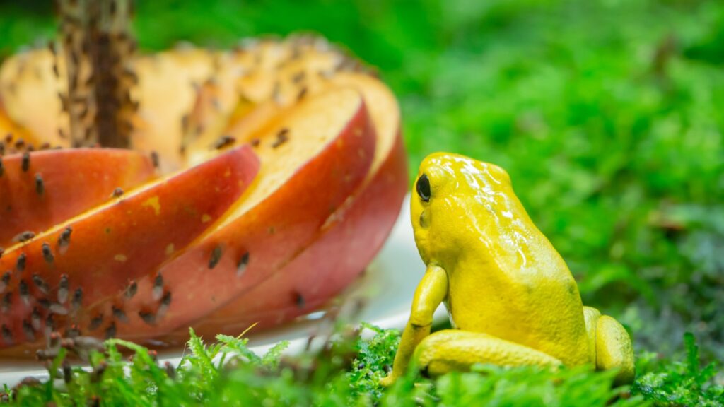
So how far away from us is the apple slice at (266, 213) in this picture in inches?
7.7
